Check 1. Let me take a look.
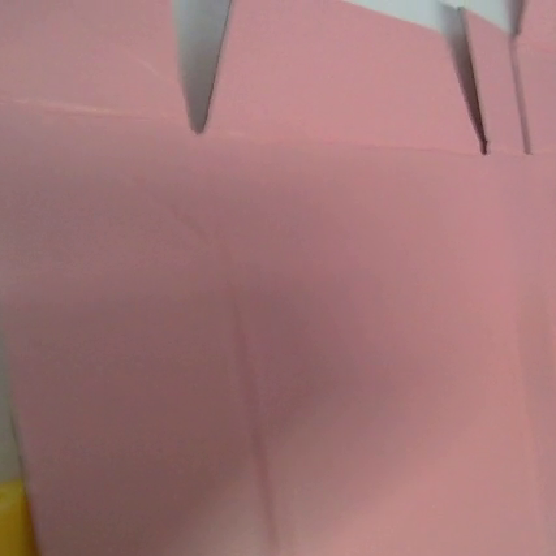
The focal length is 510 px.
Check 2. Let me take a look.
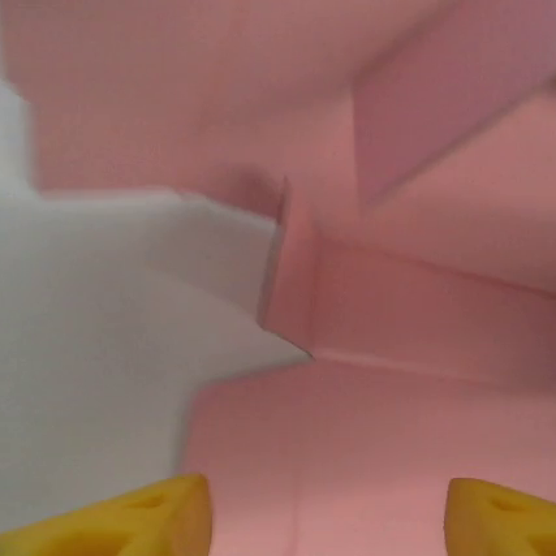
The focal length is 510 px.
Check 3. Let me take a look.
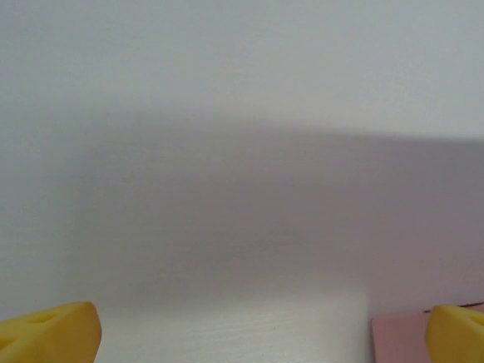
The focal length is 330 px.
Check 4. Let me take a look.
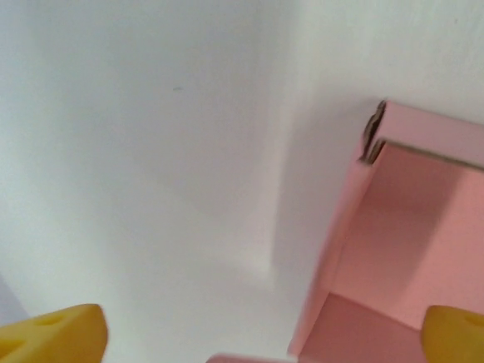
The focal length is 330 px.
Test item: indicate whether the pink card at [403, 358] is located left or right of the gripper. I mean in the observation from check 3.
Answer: right
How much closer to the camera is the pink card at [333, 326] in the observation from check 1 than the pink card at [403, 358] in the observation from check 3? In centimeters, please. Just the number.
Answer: 2.8
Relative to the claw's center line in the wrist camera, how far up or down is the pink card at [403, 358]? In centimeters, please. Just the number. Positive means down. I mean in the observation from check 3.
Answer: 7.2
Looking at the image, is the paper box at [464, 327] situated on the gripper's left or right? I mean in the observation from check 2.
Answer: right
